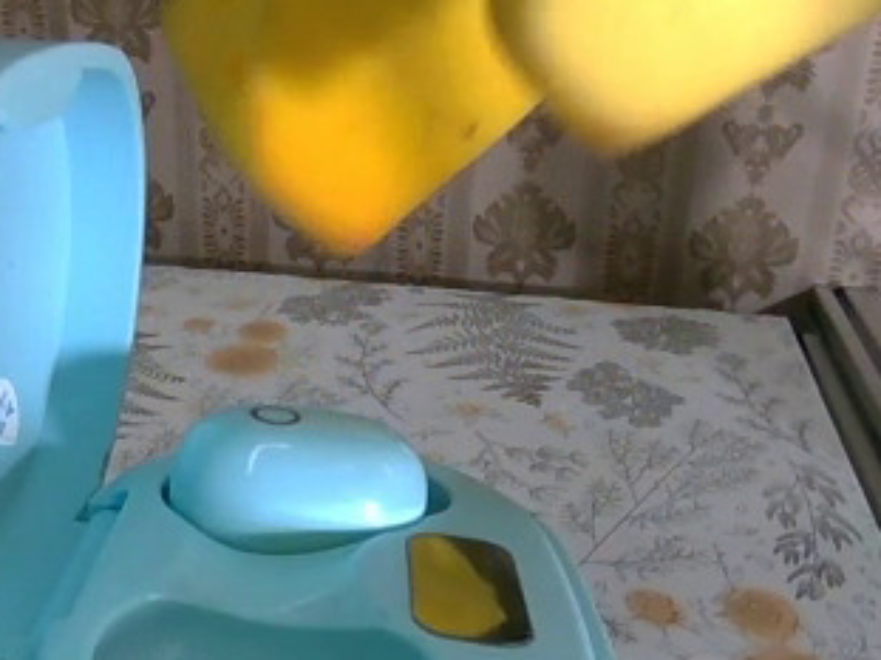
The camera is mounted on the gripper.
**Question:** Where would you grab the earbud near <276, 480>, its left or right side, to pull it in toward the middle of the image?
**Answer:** right

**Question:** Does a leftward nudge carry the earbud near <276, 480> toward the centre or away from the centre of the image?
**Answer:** away from the centre

